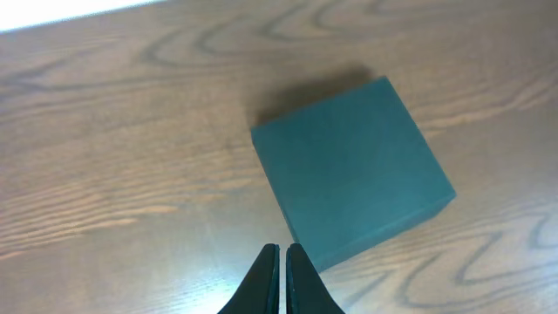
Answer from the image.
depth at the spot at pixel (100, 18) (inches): 18.3
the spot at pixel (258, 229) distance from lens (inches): 16.7
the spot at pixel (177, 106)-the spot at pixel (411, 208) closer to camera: spot at pixel (411, 208)
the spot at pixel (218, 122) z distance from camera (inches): 17.6
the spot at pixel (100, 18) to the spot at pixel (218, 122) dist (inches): 10.5
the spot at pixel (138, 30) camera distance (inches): 18.3
